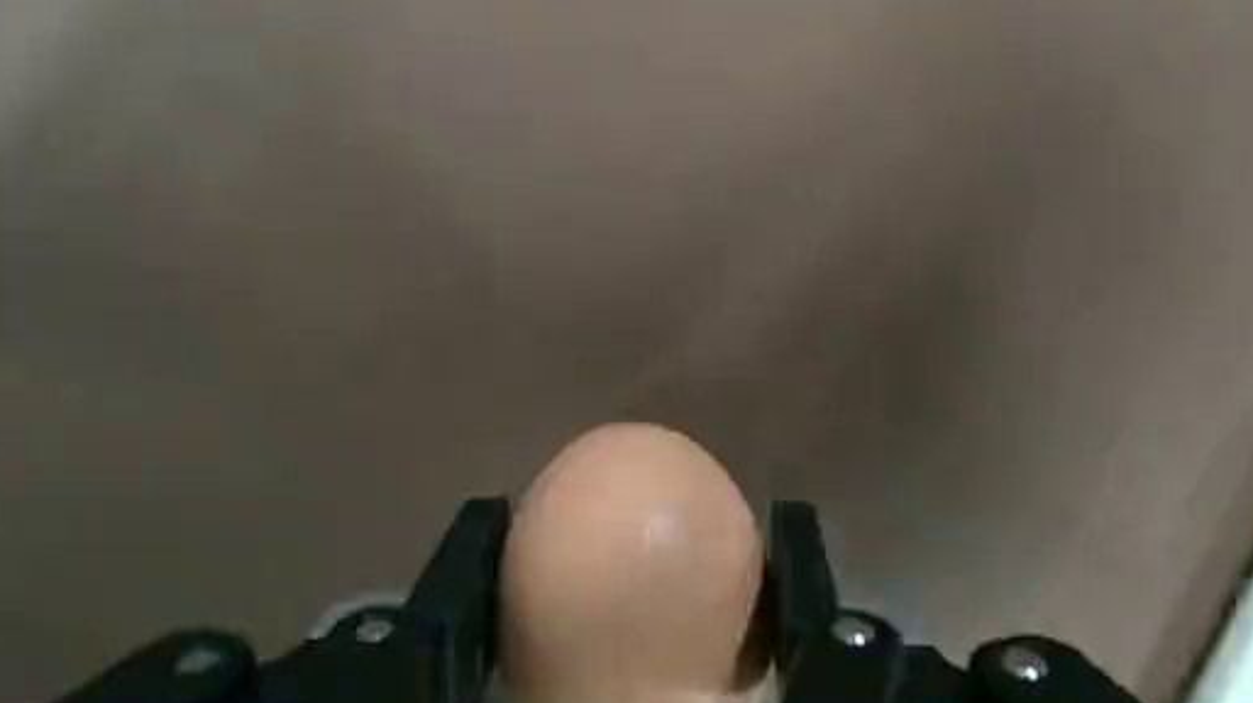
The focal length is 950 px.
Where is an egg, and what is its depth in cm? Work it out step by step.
Location: (631, 569)
Edge pixels: (501, 617), (753, 617)
Size in pixels = 753 − 501 = 252 px
True size ≈ 3.7 cm
Distance from the camera = focal length × true size / size in pixels = 950 × 3.7 / 252 = 13.9 cm
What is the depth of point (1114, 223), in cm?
26.2
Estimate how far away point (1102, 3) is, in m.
0.257
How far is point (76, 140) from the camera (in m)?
0.158
